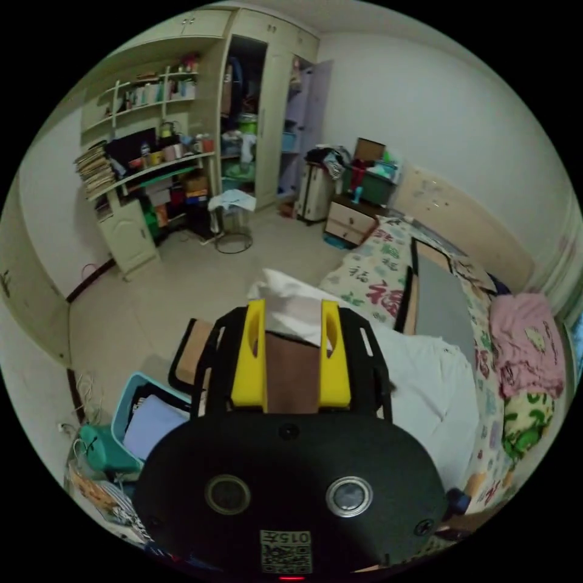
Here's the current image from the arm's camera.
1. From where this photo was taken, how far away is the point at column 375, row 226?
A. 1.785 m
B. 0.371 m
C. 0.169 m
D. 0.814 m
A.
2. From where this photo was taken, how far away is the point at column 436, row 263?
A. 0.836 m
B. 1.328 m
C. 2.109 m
B.
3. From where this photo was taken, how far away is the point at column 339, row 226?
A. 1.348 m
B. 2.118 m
B.
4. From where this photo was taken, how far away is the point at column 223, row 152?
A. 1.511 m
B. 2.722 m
A.
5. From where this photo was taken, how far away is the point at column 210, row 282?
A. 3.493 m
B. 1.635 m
B.
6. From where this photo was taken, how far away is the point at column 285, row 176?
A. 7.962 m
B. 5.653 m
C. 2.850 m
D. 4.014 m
C.
